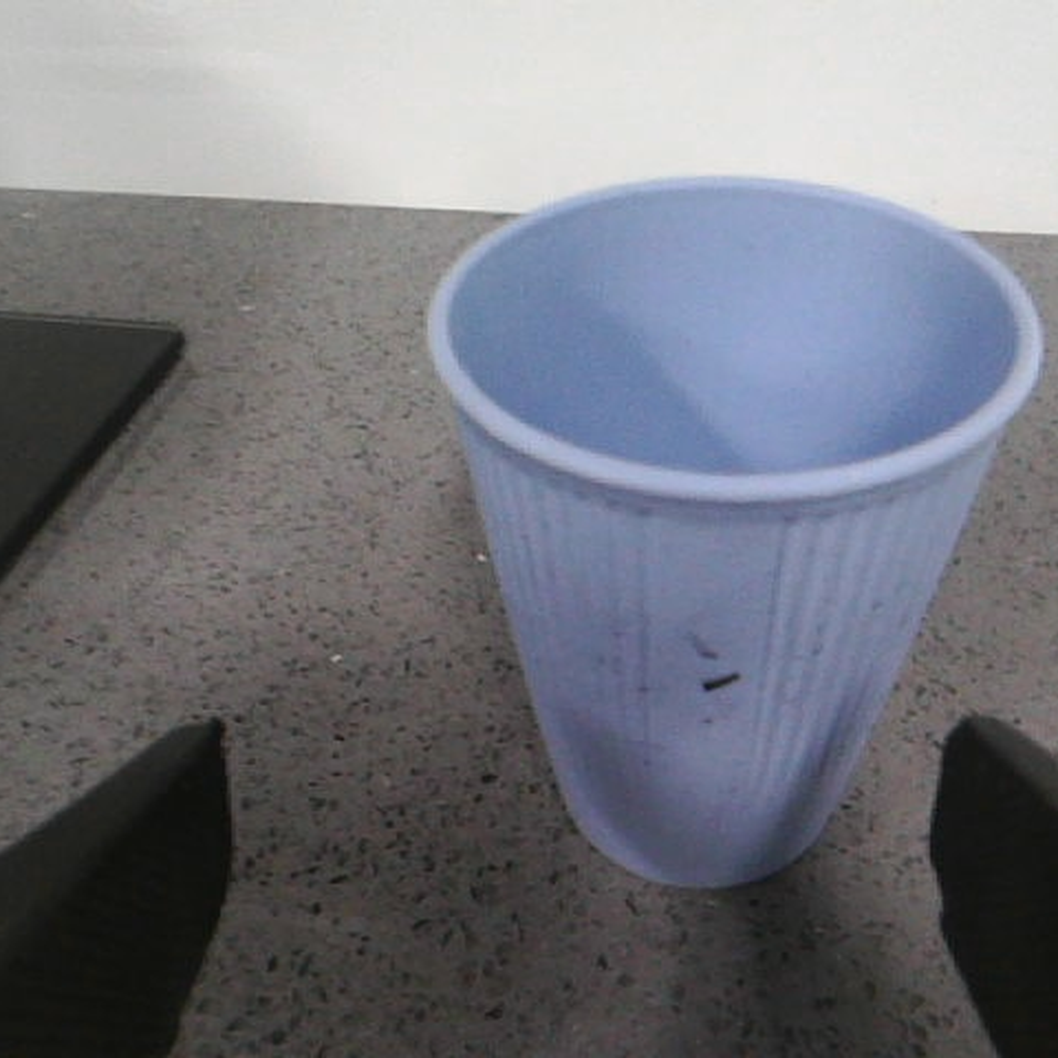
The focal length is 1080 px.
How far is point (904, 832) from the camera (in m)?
0.209
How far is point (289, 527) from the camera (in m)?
0.282
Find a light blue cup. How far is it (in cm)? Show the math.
Location: (735, 391)
Edges: (547, 743), (806, 185)
Size in pixels = sqrt((806 - 547)^2 + (743 - 185)^2) = 615 px
Actual size: about 10.4 cm
Depth = focal length * actual size / size in pixels = 1080 * 10.4 / 615 = 18.3 cm
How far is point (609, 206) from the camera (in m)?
0.179
